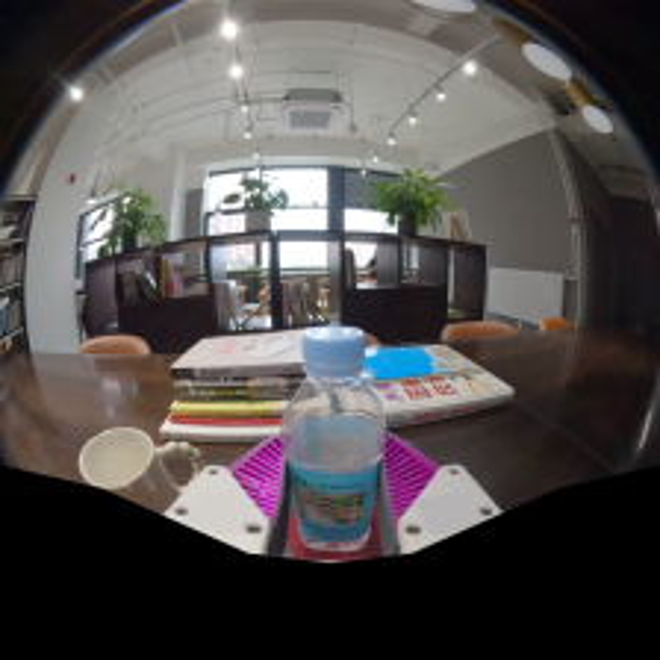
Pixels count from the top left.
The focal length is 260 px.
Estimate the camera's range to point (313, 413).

Roughly 0.12 m

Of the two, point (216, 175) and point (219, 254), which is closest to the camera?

Point (219, 254)

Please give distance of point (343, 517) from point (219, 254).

Roughly 1.64 m

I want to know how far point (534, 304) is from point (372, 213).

Roughly 4.44 m

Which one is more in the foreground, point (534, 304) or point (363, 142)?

Point (534, 304)

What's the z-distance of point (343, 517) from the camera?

Roughly 0.13 m

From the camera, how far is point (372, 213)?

Roughly 5.83 m

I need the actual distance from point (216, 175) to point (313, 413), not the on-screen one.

Roughly 6.84 m

